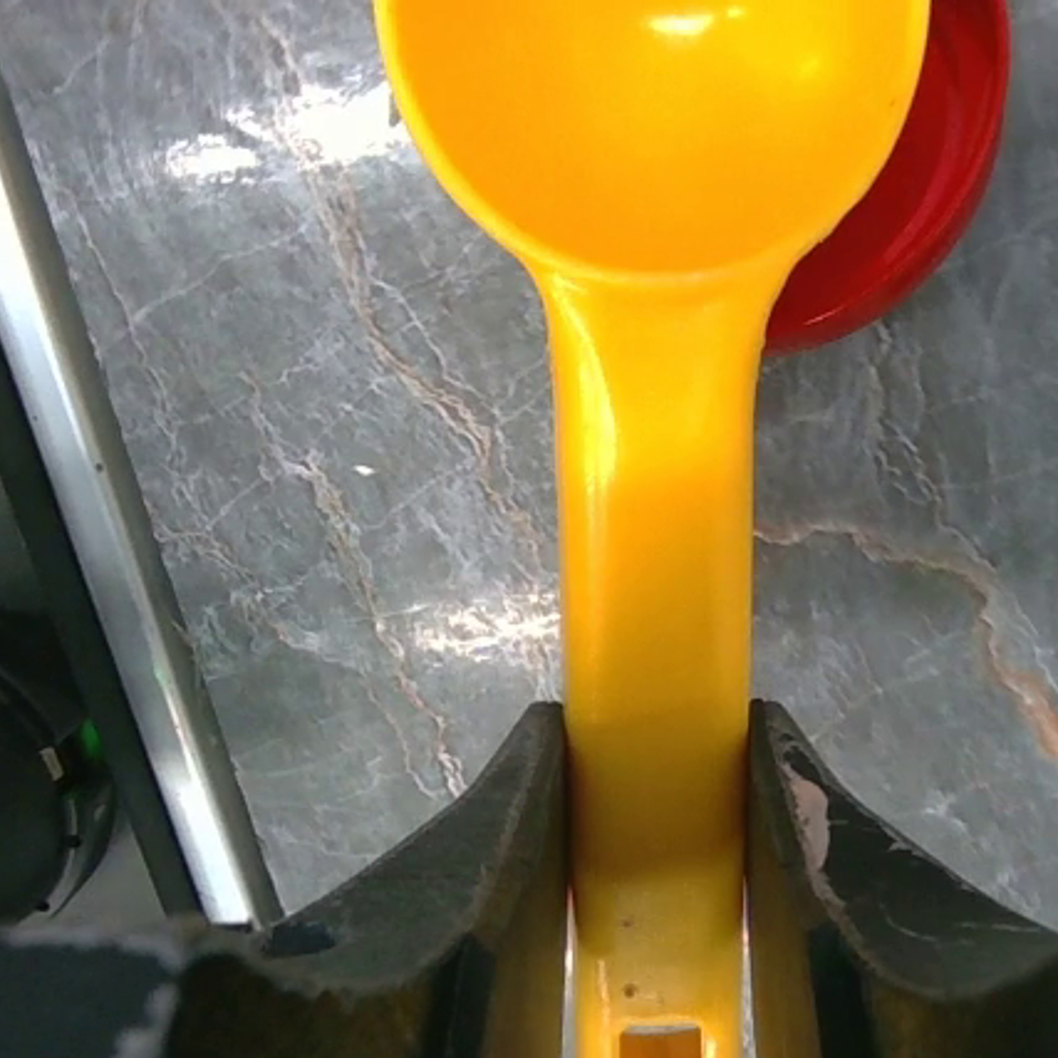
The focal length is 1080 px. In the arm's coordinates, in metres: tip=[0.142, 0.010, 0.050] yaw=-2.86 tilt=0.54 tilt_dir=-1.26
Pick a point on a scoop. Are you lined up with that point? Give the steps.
Scoop: at (657, 135)
Going straight down, the gripper lands at: (656, 731)
Error right in the image ~ 0.001 m
Error up in the image ~ 0.077 m
Image right, in the arm's axes = (cos(yaw), sin(yaw)) = (cos(-2.86), sin(-2.86)) = (-0.961, -0.278)
Image up, in the arm's axes = (-sin(yaw), cos(yaw)) = (0.278, -0.961)
Move = error right * image right + error up * image up = 0.001 * (-0.961, -0.278) + 0.077 * (0.278, -0.961) = (0.020, -0.074) m
Target = tip + move = (0.142, 0.010) + (0.020, -0.074) = (0.162, -0.064) m
Distance to move = sqrt(0.020**2 + (-0.074)**2) = 0.077 m
Lined up (within 0.02 m)? 0.077 >= 0.02, so no
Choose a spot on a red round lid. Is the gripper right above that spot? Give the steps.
Red round lid: at (883, 249)
Going straight down, the gripper lands at: (656, 731)
Error right in the image ~ 0.033 m
Error up in the image ~ 0.063 m
Image right, in the arm's axes = (cos(yaw), sin(yaw)) = (cos(-2.86), sin(-2.86)) = (-0.961, -0.278)
Image up, in the arm's axes = (-sin(yaw), cos(yaw)) = (0.278, -0.961)
Move = error right * image right + error up * image up = 0.033 * (-0.961, -0.278) + 0.063 * (0.278, -0.961) = (-0.014, -0.070) m
Target = tip + move = (0.142, 0.010) + (-0.014, -0.070) = (0.128, -0.060) m
Distance to move = sqrt((-0.014)**2 + (-0.070)**2) = 0.071 m
Lined up (within 0.02 m)? 0.071 >= 0.02, so no
